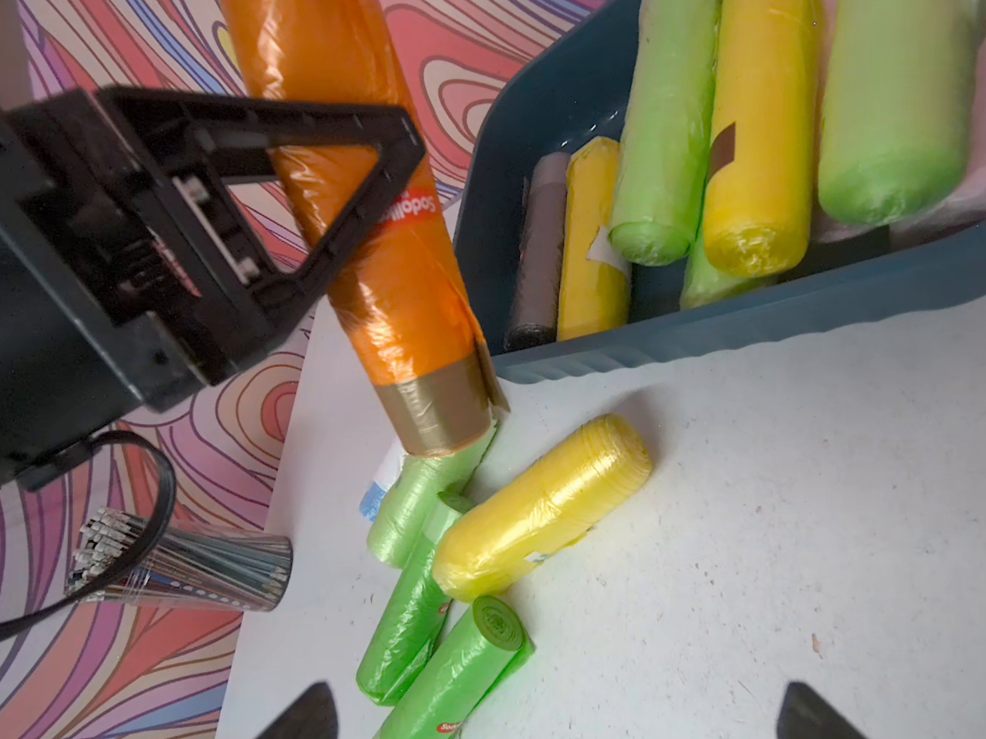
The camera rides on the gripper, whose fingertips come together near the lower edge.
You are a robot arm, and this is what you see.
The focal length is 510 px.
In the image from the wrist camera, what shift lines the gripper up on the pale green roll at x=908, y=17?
Roughly 13.0 centimeters right and 13.0 centimeters up.

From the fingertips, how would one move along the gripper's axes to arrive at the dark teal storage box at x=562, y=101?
0.2 centimeters right, 12.3 centimeters up and 42.4 centimeters forward to get there.

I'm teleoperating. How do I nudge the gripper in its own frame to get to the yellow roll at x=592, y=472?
The TCP reaches the yellow roll at x=592, y=472 after a tool-frame translation of 1.9 centimeters right, 6.6 centimeters down and 18.7 centimeters forward.

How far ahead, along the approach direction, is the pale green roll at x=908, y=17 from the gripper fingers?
Roughly 17.0 centimeters ahead of the tips.

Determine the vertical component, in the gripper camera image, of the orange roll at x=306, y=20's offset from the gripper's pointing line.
12.0 centimeters up relative to the gripper axis.

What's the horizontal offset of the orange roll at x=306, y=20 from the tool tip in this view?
Close to 7.4 centimeters left.

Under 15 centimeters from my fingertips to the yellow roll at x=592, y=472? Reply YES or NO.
NO.

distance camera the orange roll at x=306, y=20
Maybe 14.9 centimeters.

